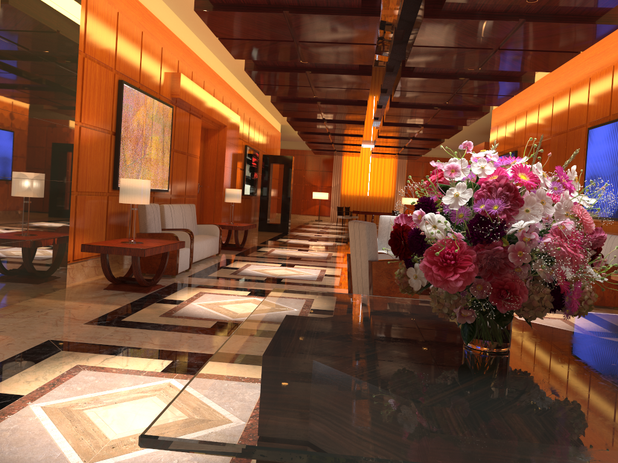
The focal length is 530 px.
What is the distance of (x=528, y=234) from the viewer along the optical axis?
1.40 metres

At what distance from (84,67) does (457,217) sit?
230 inches

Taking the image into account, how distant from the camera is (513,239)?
4.86ft

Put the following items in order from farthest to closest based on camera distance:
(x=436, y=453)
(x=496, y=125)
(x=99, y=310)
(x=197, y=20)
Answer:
(x=496, y=125)
(x=197, y=20)
(x=99, y=310)
(x=436, y=453)

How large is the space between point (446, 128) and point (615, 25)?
8.67 m

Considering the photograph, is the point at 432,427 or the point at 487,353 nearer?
the point at 432,427

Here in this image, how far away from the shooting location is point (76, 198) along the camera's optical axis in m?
6.21

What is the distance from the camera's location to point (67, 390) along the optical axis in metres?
3.03

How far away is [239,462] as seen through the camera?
2.35 m

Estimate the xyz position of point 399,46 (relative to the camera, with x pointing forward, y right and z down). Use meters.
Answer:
(10.17, 1.72, -3.11)

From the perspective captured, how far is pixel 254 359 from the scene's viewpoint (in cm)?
141

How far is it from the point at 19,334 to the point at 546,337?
3806mm

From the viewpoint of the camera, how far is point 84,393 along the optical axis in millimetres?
3015

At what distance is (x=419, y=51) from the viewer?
7332 millimetres

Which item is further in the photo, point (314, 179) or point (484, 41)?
point (314, 179)

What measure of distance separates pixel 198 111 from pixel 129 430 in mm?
8484

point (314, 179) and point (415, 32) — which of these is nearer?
point (415, 32)

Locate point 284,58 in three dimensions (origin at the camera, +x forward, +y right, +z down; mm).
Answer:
(8130, -372, -2313)

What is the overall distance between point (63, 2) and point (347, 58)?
392 cm

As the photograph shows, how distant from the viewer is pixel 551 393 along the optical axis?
1285 mm

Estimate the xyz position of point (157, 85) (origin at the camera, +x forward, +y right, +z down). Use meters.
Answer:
(8.41, -2.39, -1.96)

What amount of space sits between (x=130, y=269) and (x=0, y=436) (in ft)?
13.7

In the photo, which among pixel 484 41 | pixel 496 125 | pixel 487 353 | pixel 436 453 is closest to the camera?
pixel 436 453
